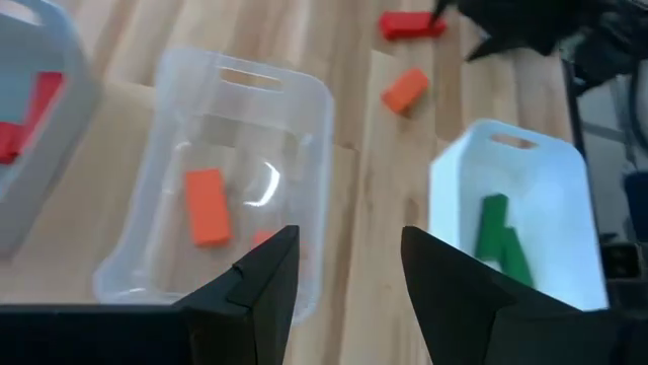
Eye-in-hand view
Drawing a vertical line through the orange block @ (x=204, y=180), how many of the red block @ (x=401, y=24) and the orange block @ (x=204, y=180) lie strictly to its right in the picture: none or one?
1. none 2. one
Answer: 2
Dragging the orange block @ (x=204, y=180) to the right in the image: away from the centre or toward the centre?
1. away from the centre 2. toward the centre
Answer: 2
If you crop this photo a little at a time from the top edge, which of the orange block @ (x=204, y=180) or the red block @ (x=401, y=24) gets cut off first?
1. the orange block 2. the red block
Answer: 2
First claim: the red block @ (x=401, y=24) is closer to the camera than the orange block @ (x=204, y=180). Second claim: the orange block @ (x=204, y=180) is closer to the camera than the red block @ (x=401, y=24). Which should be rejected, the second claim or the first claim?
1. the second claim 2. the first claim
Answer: 2
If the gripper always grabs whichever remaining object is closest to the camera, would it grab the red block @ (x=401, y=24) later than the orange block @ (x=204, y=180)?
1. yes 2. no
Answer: 1
